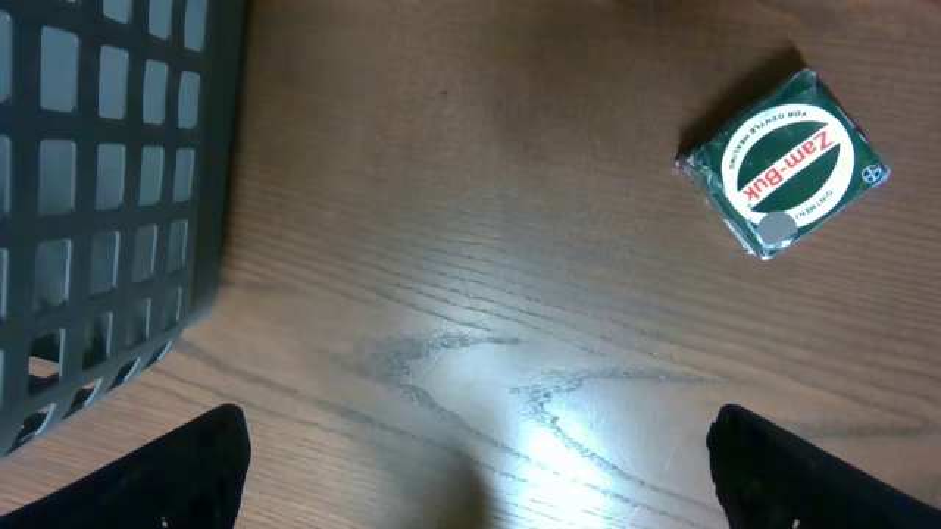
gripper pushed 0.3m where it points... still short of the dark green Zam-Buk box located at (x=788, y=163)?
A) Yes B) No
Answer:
B
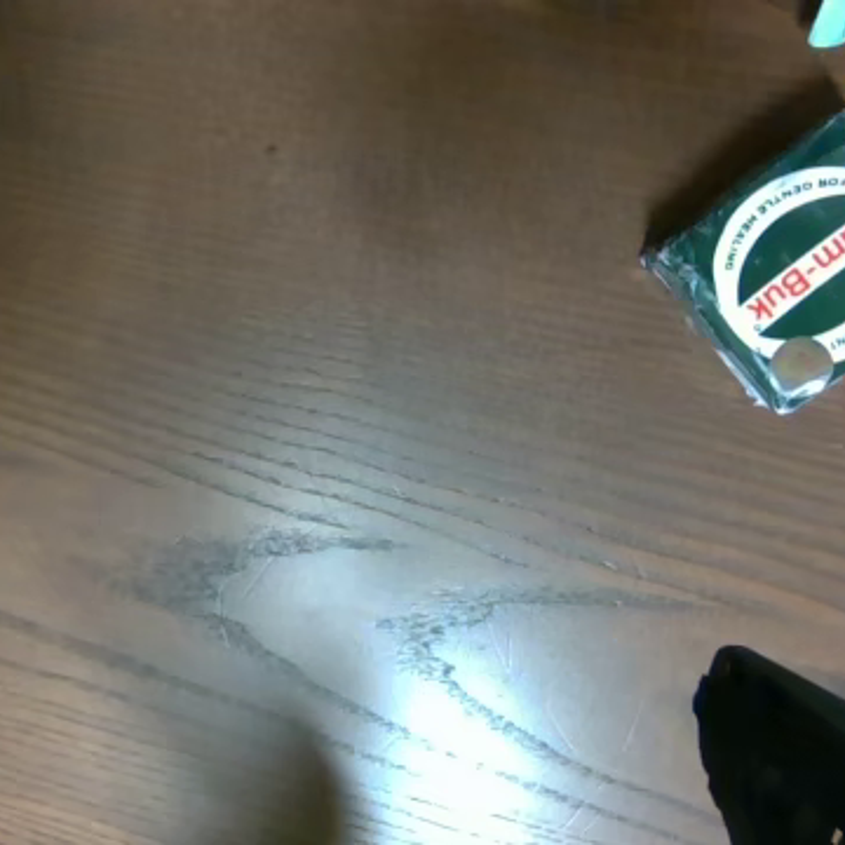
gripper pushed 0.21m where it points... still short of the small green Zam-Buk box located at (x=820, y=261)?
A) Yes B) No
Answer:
B
